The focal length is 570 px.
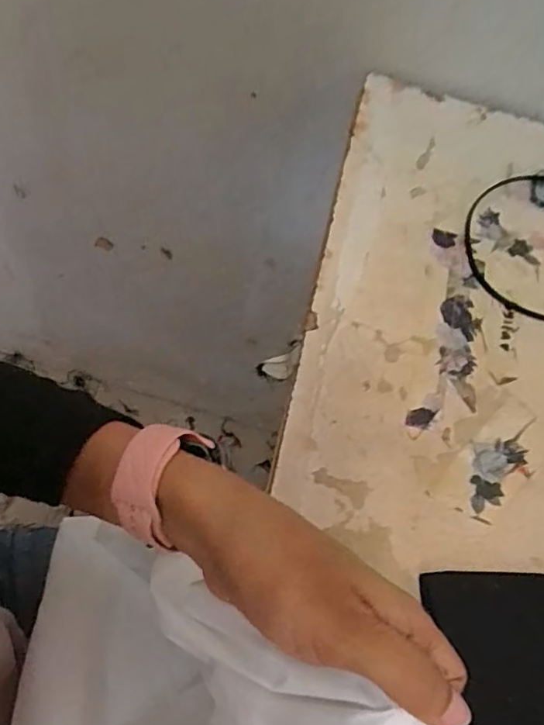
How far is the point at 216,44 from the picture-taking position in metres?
0.578

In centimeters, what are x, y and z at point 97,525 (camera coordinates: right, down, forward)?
(-13.6, 12.8, 41.1)

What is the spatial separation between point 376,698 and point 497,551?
0.188 metres

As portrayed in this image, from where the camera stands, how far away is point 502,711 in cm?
31.1

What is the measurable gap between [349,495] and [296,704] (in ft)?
0.540

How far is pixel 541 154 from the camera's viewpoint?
54.6cm

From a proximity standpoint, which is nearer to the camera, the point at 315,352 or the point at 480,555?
the point at 480,555

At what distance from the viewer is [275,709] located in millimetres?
215

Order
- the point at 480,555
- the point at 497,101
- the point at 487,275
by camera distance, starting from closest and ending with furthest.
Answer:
the point at 480,555 < the point at 487,275 < the point at 497,101

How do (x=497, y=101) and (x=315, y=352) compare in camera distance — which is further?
(x=497, y=101)

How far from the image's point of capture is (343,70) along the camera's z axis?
0.570 m

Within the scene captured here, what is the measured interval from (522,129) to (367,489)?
0.367 meters

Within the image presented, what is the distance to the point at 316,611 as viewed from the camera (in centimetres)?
19.6

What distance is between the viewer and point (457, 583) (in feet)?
1.129

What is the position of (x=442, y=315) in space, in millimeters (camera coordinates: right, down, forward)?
(122, -29, 448)

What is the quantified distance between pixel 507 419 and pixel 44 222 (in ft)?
2.214

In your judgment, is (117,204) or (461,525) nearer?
(461,525)

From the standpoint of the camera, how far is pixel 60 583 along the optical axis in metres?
0.358

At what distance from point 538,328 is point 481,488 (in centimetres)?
14.4

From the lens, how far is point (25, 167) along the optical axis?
73.7 cm

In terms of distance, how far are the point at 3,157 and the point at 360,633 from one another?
2.423 feet

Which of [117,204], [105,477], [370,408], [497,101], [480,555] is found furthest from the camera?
[117,204]

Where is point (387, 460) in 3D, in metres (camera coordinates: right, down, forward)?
(0.074, 0.069, 0.382)
